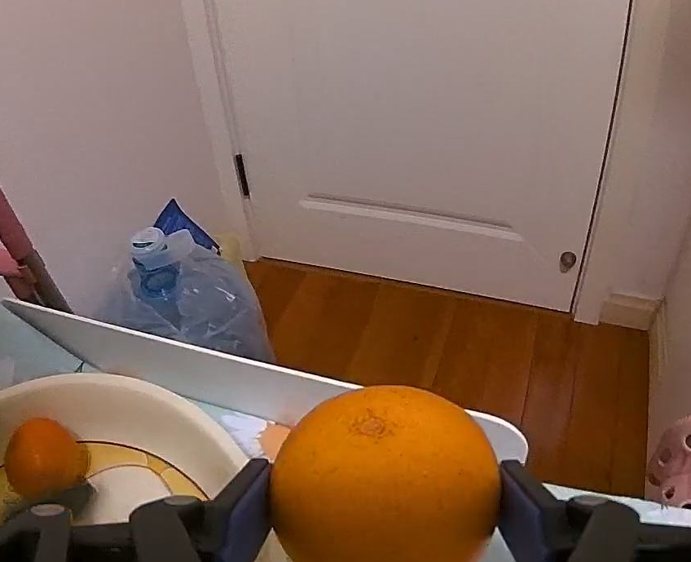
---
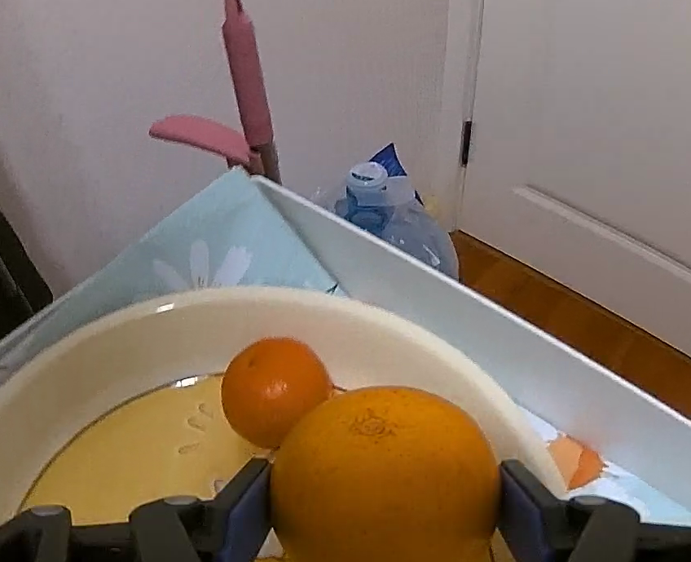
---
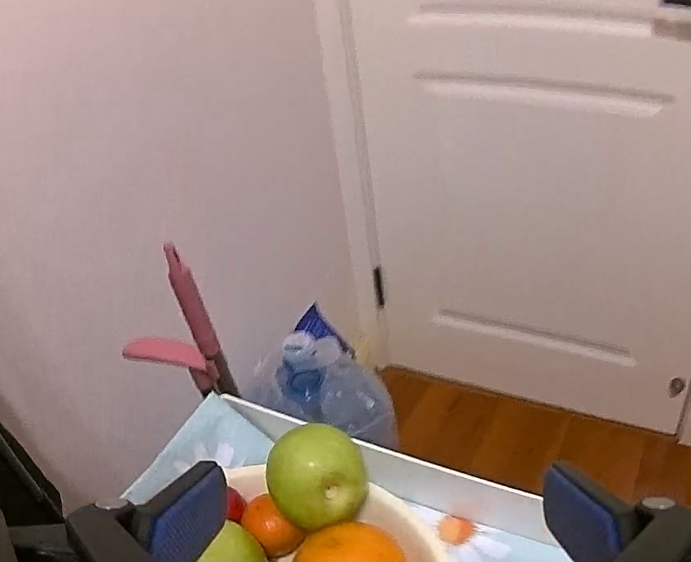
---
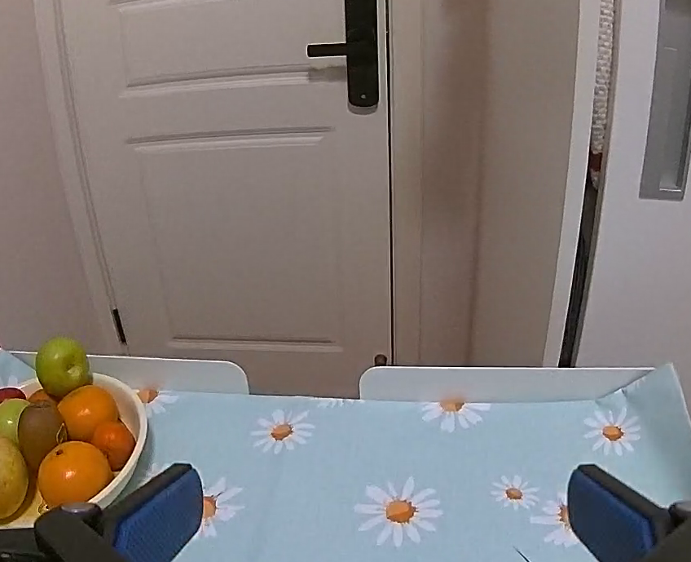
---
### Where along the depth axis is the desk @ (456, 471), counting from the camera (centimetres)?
approx. 46.9 cm

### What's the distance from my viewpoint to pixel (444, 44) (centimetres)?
approx. 121.4 cm

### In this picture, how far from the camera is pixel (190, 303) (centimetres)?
approx. 159.9 cm

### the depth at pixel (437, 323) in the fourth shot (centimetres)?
approx. 154.7 cm

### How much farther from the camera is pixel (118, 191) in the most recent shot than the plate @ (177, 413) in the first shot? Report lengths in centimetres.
122.5 cm

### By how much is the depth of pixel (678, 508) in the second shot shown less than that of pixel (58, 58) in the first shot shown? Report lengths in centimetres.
66.7 cm

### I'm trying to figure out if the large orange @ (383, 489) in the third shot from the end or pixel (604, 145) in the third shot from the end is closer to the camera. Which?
the large orange @ (383, 489) in the third shot from the end

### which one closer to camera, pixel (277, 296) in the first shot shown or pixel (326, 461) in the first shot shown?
pixel (326, 461) in the first shot shown

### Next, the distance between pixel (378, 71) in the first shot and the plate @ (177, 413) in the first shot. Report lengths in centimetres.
approx. 97.4 cm

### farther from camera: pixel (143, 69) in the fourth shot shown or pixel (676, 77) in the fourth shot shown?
pixel (143, 69) in the fourth shot shown

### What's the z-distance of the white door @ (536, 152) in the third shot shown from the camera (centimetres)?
approx. 110.8 cm

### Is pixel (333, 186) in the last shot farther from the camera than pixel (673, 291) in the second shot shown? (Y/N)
Y

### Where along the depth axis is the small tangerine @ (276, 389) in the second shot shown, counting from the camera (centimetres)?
approx. 18.9 cm

